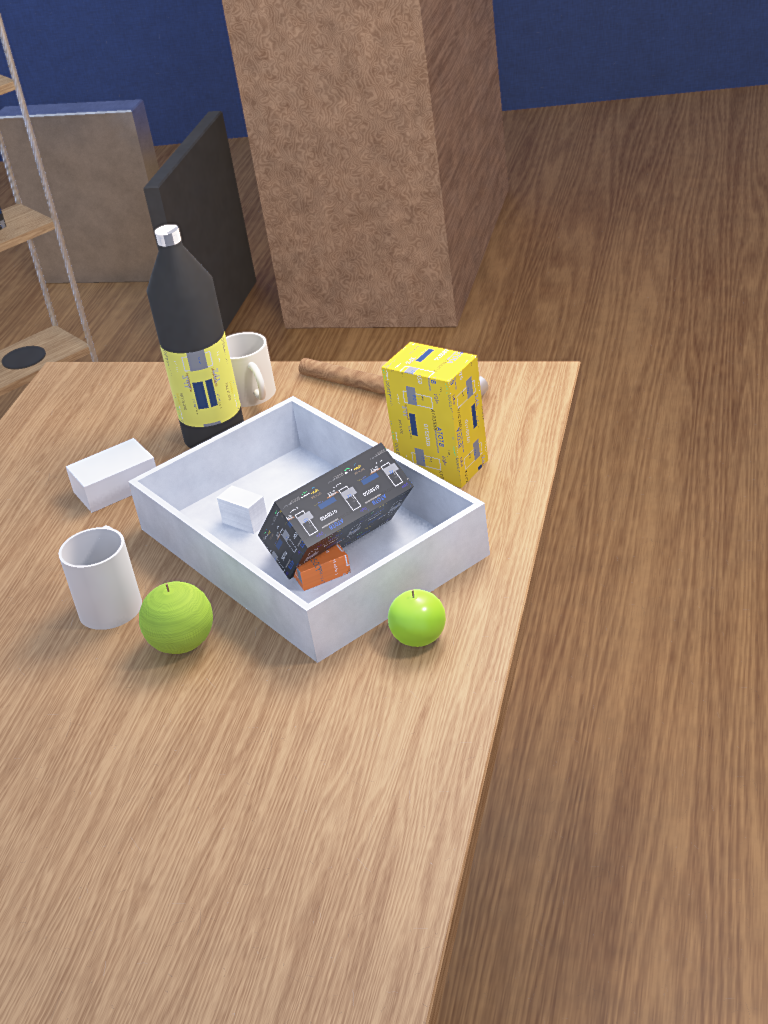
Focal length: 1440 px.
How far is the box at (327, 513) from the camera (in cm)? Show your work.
Real size ≈ 18.4 cm
Endpoints: (268, 548), (401, 470)
Size in pixels = √((401 − 268)² + (548 − 470)²) = 154 px
Depth = focal length × real size ÷ size in pixels = 1440 × 18.4 ÷ 154 = 172.1 cm
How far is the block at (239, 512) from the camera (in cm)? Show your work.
Real size ≈ 4.7 cm
Endpoints: (235, 526), (247, 491)
Size in pixels = √((247 − 235)² + (526 − 491)²) = 37 px
Depth = focal length × real size ÷ size in pixels = 1440 × 4.7 ÷ 37 = 182.9 cm
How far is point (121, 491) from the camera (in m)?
1.907
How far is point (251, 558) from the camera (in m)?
1.764
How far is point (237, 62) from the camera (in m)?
3.520
